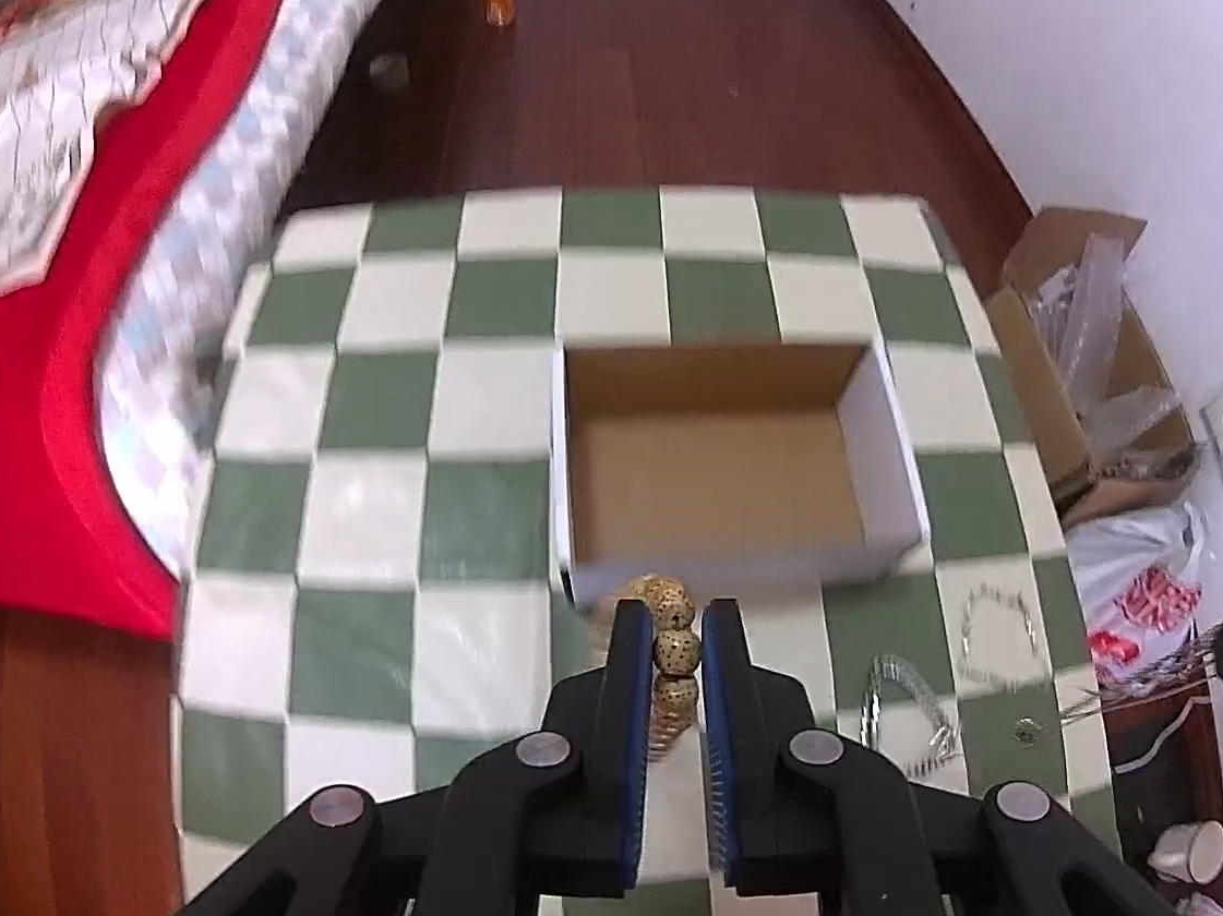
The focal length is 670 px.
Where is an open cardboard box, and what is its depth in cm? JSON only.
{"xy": [722, 457], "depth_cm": 40.4}
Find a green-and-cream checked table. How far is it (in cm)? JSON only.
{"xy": [406, 533], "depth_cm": 36.3}
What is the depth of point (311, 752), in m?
0.30
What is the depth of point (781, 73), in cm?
139.4
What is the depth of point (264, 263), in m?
0.44
